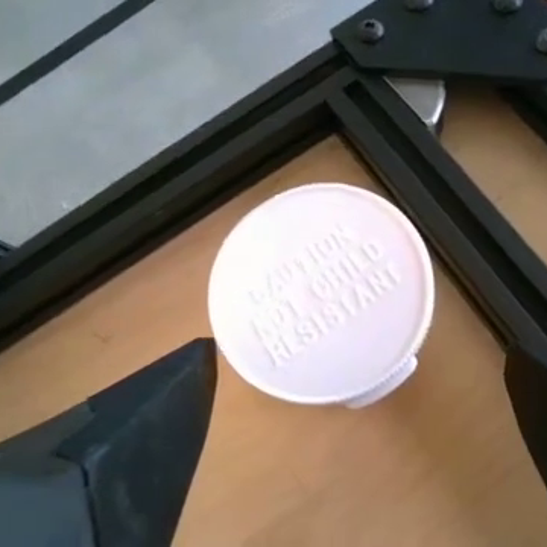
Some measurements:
Q1. The black frame rail at <508, 44> - right of the hand or not?
(a) No (b) Yes
A1. b

Q2. Report fingertip-to-white cap range.
A2. 2 centimetres

Q3. What distance is the black frame rail at <508, 44> from the camera at?
(a) 15 centimetres (b) 67 centimetres (c) 7 centimetres (d) 32 centimetres
A3. a

